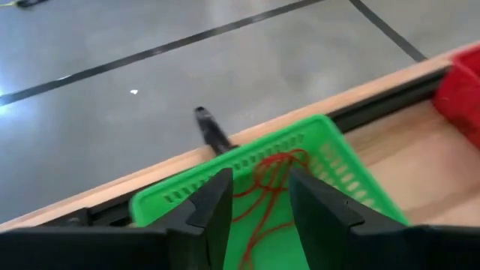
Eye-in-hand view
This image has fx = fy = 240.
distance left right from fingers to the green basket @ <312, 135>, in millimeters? Right by 44 millimeters.
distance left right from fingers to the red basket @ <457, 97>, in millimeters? Right by 180 millimeters.
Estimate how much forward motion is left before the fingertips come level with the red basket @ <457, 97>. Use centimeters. 11.5 centimeters.
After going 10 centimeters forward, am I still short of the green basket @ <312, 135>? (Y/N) N.
